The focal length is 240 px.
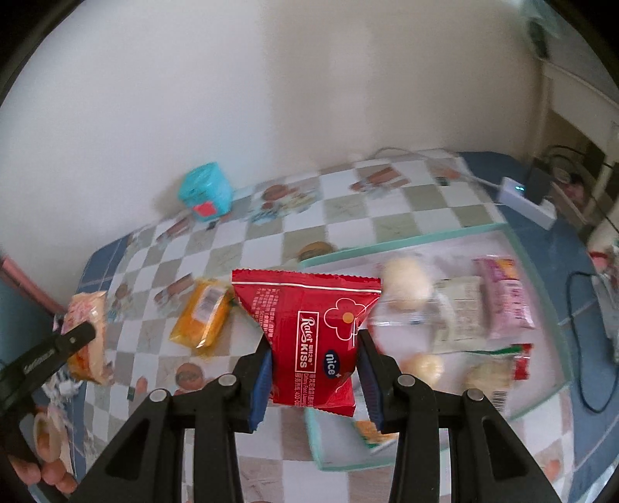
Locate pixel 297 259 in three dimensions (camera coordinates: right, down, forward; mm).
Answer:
(-22, -18, 326)

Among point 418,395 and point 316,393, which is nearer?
point 418,395

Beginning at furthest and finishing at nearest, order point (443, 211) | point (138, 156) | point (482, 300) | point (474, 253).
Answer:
point (138, 156), point (443, 211), point (474, 253), point (482, 300)

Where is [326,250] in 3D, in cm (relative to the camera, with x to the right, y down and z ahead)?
(1.8, -3.0, 32.3)

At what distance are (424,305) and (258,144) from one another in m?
0.384

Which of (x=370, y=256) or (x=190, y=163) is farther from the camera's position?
(x=190, y=163)

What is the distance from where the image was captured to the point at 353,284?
4.33 inches

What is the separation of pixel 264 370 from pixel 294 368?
0.67 inches

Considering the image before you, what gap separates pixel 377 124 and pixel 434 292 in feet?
1.055

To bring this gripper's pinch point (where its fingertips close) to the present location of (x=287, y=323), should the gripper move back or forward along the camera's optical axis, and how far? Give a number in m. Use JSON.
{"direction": "back", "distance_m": 0.030}

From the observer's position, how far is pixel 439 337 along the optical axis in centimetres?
21.6

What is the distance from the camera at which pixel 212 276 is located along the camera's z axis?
0.347 m

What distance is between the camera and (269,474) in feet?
0.592

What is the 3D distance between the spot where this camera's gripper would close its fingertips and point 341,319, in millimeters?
34

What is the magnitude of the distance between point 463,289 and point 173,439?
273 mm

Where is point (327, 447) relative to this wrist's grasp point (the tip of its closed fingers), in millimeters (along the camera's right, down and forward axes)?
(13, 135, 59)

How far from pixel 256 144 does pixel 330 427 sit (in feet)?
1.475

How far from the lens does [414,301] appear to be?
21.6cm

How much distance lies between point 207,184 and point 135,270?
0.859 ft

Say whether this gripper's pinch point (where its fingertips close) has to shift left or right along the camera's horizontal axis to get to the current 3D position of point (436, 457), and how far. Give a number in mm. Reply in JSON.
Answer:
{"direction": "right", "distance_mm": 30}

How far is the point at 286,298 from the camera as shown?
0.345 feet

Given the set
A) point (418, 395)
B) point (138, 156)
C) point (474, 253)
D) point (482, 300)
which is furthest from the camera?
point (138, 156)

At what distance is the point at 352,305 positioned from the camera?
10.4 cm

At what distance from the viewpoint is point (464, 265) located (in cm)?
25.9

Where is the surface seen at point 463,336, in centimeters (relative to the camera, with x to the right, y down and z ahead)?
(15.4, 6.5, 20.4)

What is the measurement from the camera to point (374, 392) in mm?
75

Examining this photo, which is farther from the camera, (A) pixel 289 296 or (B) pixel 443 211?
(B) pixel 443 211
